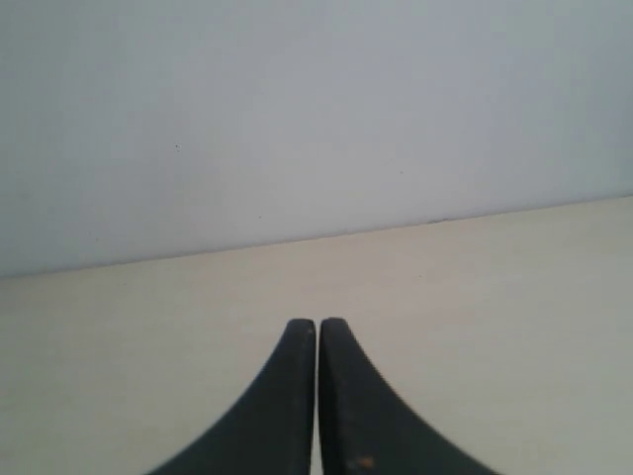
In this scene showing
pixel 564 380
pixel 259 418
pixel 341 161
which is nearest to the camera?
pixel 259 418

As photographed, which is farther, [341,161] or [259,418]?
[341,161]

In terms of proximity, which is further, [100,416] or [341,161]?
[341,161]

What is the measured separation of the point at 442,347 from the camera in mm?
451

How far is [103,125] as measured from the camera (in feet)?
2.056

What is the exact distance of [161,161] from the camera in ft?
2.141

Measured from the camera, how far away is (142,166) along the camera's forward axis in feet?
2.156

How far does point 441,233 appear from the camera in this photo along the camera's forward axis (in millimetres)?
663

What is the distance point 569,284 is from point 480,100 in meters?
0.244

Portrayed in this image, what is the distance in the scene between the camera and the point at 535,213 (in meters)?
0.680

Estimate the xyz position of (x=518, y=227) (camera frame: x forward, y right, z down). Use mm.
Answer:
(650, 270, 12)

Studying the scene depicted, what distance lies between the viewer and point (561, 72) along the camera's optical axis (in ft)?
1.947

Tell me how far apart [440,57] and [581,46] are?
0.163 metres

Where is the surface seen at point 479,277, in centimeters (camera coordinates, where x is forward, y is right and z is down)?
(55.1, 18.5, 6.7)

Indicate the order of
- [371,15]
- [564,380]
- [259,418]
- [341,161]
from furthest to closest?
[341,161], [371,15], [564,380], [259,418]

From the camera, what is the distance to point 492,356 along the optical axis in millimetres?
432

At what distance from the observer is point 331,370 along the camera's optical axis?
9.1 cm

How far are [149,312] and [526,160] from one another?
520mm

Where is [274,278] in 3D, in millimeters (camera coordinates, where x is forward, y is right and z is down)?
(614, -51, 76)

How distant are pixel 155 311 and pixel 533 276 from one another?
434mm

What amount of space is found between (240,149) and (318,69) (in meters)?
0.147

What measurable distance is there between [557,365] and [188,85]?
495 mm

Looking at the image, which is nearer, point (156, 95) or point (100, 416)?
point (100, 416)
